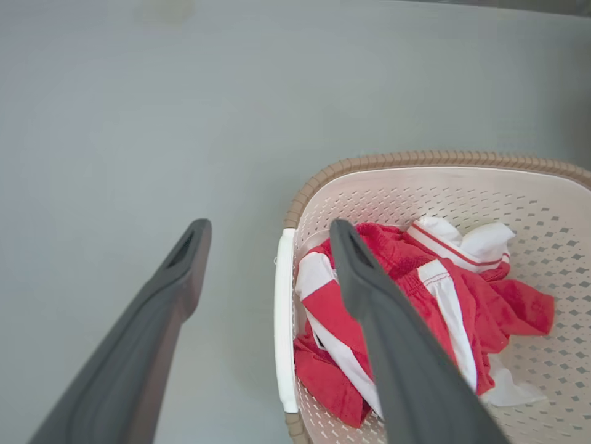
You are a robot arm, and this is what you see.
- Which is closer to where the photo was taken from, the spot at (x=535, y=280) or the spot at (x=146, y=178)?
A: the spot at (x=535, y=280)
B: the spot at (x=146, y=178)
- A
- which one closer to camera, the spot at (x=394, y=192) or the spot at (x=72, y=80)?
A: the spot at (x=394, y=192)
B: the spot at (x=72, y=80)
- A
- What is the distance between the camera and the spot at (x=137, y=190)?
A: 35.4 cm
B: 9.8 cm
C: 18.6 cm
- A
- the depth at the spot at (x=37, y=80)?
A: 37.0 cm
B: 17.7 cm
- A
- distance from camera to the spot at (x=30, y=26)?
A: 11.6 cm
B: 70.7 cm
C: 38.7 cm
D: 21.2 cm
- C
